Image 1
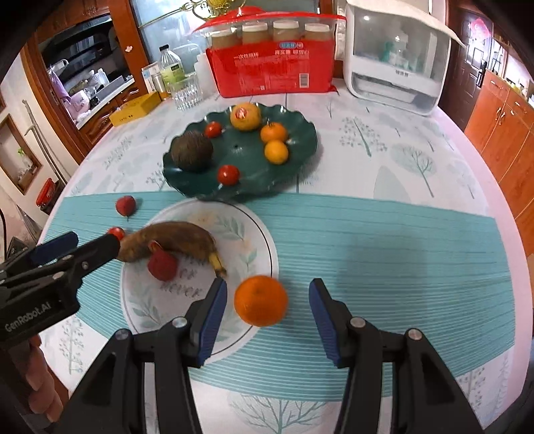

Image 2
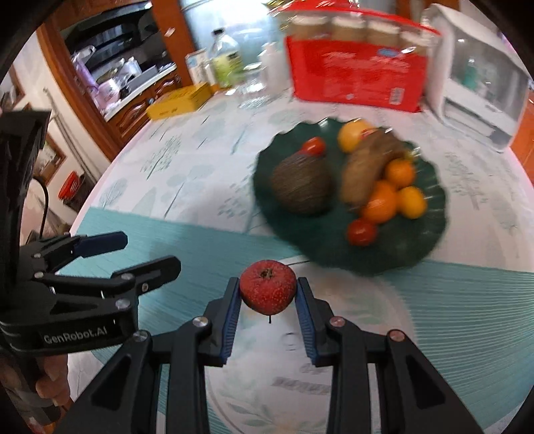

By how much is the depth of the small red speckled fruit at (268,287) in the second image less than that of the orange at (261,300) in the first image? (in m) 0.053
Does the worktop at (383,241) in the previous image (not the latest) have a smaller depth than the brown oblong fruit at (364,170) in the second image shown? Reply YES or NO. NO
